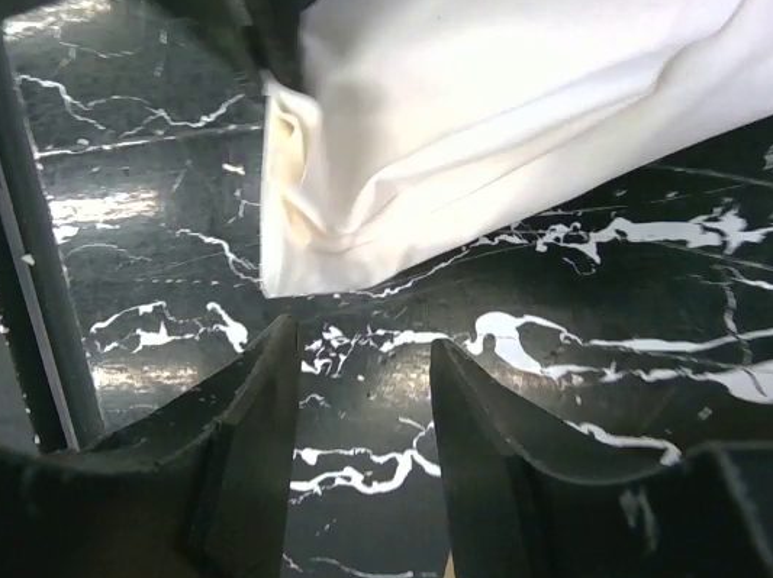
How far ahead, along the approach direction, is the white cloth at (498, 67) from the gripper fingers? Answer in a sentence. The white cloth at (498, 67) is 6.8 cm ahead.
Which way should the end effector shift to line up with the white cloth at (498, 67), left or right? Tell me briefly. Right, as far as I can tell.
